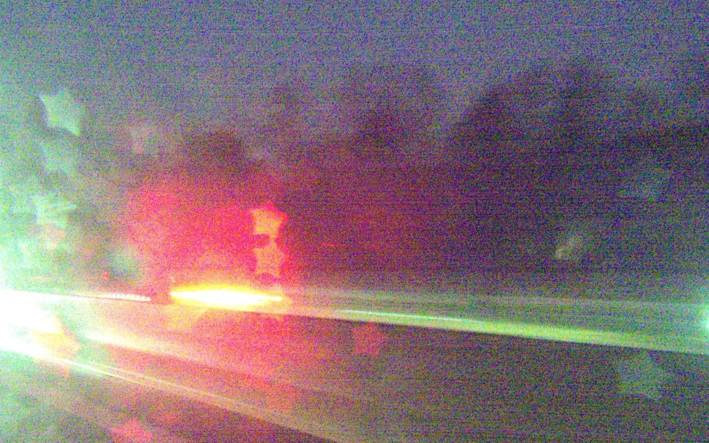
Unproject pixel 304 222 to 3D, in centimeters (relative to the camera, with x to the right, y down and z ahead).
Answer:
(-429, 5, 4409)

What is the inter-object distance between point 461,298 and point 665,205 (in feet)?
36.5

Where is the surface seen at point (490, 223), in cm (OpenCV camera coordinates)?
(824, 14, 3259)

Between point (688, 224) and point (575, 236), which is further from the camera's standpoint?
point (575, 236)

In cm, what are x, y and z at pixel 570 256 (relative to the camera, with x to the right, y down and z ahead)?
(1166, 191, 2936)

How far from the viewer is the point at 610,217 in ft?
95.9

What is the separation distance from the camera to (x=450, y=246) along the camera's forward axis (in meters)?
33.4

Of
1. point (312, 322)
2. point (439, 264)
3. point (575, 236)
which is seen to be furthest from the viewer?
point (439, 264)

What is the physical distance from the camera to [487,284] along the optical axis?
2853 centimetres

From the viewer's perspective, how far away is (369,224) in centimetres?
3982

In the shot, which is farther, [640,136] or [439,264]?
[640,136]

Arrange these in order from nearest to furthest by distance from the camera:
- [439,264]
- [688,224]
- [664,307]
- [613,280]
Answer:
[664,307], [613,280], [688,224], [439,264]

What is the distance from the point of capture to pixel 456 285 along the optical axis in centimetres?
2944

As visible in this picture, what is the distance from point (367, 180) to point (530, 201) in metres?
20.5

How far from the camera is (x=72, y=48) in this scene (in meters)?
1.13

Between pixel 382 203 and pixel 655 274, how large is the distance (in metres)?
26.0

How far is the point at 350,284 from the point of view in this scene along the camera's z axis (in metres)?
33.8

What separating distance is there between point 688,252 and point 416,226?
15.1 m

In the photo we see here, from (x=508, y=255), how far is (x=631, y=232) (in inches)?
250

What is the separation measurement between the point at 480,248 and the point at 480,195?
4166 mm

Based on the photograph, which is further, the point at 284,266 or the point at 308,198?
the point at 308,198

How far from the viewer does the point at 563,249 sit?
29716mm

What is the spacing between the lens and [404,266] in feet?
114
